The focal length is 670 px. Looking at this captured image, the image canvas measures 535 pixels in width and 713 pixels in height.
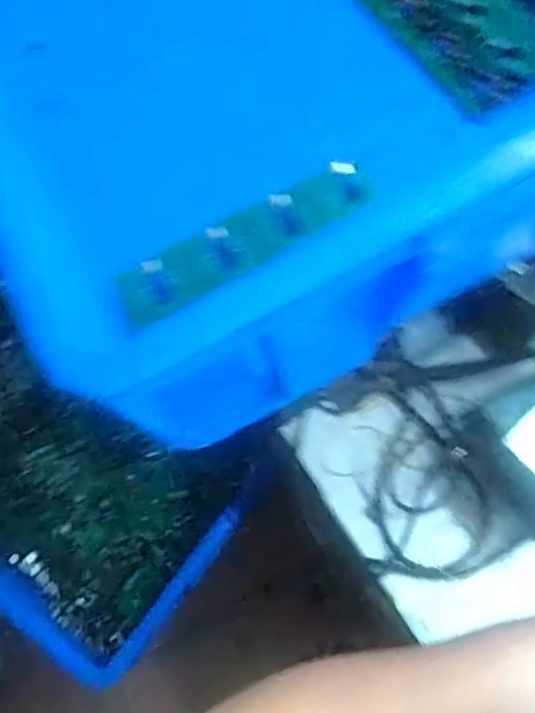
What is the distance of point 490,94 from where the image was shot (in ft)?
1.566

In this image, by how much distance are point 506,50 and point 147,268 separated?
0.293m

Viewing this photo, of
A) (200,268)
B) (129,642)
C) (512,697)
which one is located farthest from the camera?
(129,642)

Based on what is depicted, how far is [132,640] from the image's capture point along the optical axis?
75.3cm

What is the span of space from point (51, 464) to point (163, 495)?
148 mm

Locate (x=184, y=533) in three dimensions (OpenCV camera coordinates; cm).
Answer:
(-10.9, 23.2, 88.2)

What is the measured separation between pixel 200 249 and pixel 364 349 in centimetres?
23.7

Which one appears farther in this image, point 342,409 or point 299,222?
point 342,409

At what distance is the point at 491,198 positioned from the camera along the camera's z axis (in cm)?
53.4

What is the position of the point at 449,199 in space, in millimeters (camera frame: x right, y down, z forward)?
(149, -128, 541)

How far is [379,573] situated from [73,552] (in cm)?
43.9

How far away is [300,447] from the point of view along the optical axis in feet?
2.068

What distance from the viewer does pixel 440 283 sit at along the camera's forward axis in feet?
1.927

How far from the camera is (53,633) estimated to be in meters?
0.755

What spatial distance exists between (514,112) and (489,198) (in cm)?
7.7

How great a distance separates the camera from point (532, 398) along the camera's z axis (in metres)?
0.539

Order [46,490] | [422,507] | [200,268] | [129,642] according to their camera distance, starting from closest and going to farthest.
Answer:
[200,268] < [422,507] < [129,642] < [46,490]

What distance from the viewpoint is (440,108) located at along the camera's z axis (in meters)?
0.505

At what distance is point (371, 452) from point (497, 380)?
13.5cm

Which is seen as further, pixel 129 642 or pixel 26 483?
pixel 26 483

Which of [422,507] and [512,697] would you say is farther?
[422,507]

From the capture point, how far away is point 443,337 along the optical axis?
2.159ft

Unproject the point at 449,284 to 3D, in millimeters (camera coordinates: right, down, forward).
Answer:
(161, -64, 586)
